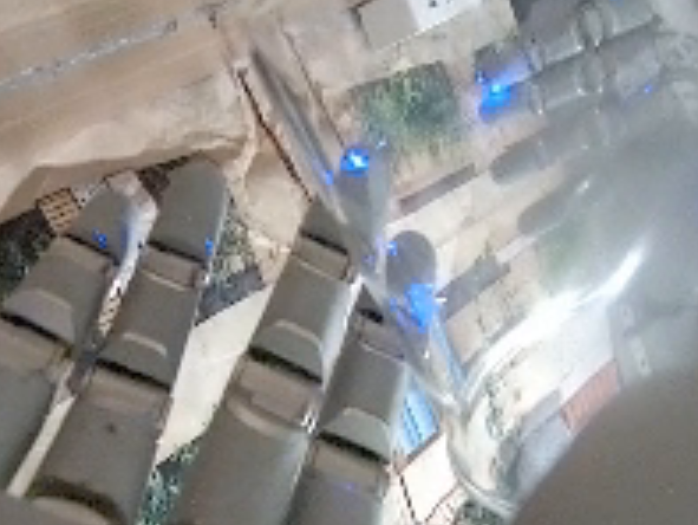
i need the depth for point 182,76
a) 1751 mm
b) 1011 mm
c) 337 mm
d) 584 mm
d)

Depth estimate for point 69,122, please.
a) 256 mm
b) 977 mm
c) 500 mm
c)

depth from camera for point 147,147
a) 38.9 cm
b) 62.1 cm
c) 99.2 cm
b)

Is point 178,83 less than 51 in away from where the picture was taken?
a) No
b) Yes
b)

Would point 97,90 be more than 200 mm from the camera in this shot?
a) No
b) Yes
b)

